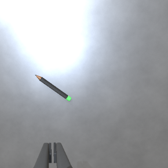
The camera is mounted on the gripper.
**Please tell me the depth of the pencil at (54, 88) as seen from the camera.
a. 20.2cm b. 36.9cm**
b. 36.9cm

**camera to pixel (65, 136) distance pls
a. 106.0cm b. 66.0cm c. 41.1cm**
c. 41.1cm

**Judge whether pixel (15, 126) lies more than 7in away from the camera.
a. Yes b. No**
a. Yes

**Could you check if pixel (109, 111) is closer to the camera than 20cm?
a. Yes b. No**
b. No

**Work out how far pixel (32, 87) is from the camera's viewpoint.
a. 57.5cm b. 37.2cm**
b. 37.2cm

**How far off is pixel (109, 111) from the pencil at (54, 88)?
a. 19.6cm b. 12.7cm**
b. 12.7cm

